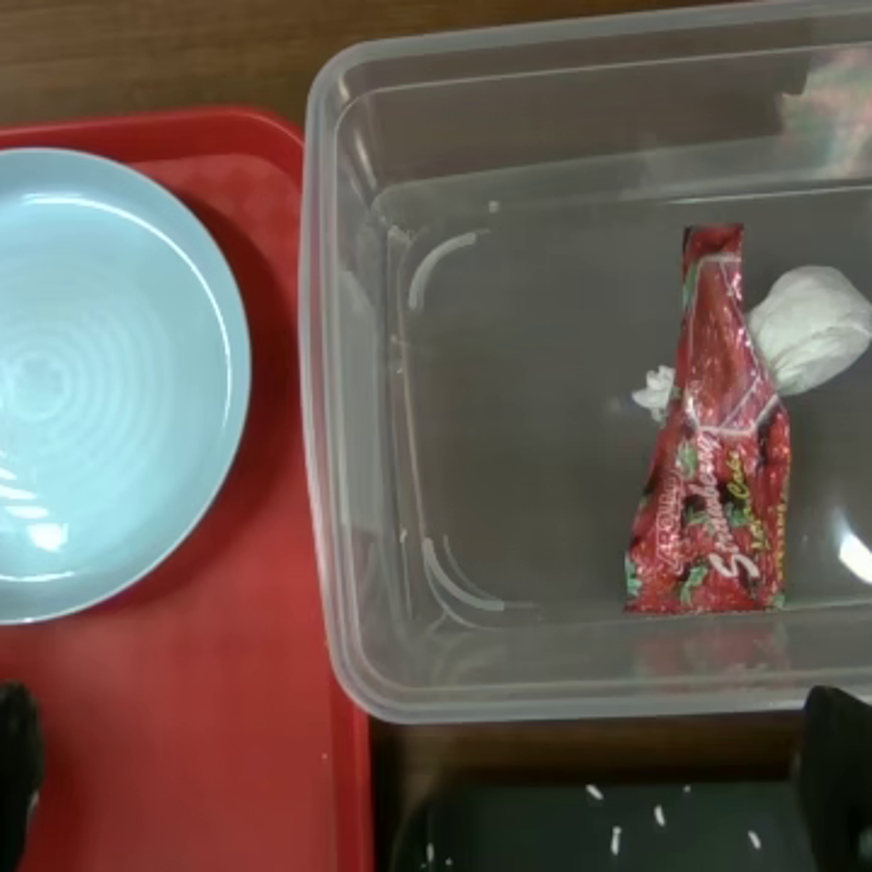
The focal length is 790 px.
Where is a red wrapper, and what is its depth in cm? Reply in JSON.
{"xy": [706, 548], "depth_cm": 27.1}
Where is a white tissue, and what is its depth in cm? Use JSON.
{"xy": [815, 316], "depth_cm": 26.8}
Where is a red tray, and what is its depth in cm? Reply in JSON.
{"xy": [207, 725], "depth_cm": 29.4}
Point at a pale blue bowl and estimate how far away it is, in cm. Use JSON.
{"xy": [18, 379], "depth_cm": 31.6}
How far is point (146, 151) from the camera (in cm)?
32.6
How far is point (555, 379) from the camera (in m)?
0.305
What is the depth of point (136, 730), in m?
0.295
